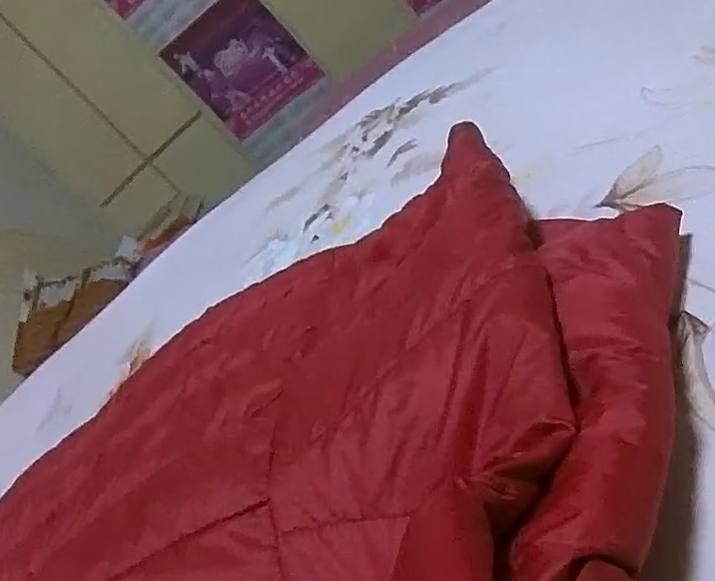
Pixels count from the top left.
From the lens, the surface at 50,191 is about 8.5 feet away.
The surface at 353,133 has a depth from the camera of 2.0 feet.
From the lens, the surface at 296,19 is about 8.1 feet away.
The distance from the camera to the surface at 705,46 comes out to 1.1 feet.
In camera coordinates, the surface at 297,75 has a depth of 8.5 feet.
Between the surface at 56,245 and the surface at 651,44, the one that comes first in depth is the surface at 651,44.
